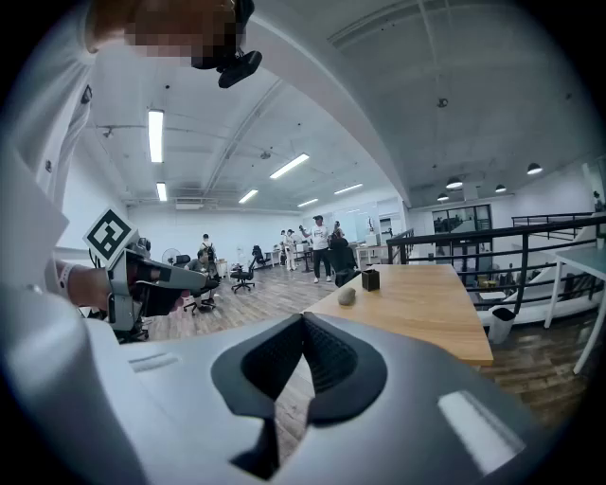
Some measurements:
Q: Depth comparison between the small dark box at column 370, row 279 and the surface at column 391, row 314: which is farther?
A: small dark box at column 370, row 279
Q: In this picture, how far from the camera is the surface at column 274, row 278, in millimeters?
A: 4449
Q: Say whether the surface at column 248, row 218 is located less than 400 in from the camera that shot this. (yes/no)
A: yes
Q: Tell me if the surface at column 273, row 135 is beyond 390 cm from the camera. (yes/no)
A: no
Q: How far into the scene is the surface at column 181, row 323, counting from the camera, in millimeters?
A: 1762
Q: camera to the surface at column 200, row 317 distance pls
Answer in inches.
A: 79.5
